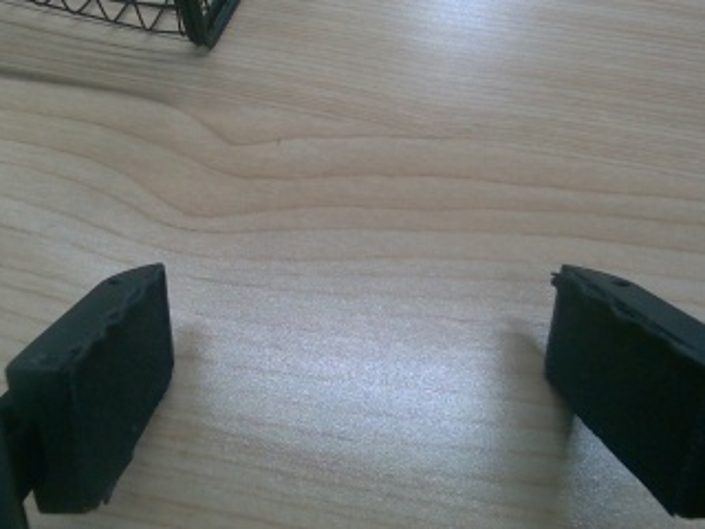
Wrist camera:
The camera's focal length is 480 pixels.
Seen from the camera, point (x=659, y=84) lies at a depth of 6.0 inches.
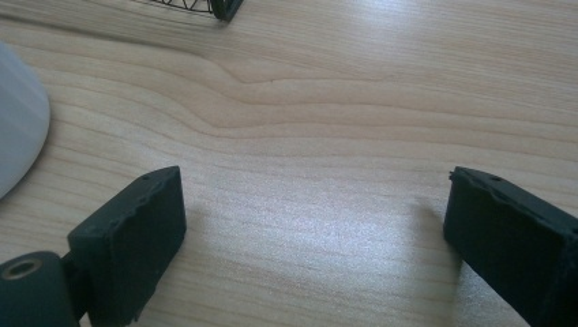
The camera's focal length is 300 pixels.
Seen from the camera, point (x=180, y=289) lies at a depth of 3.7 inches.
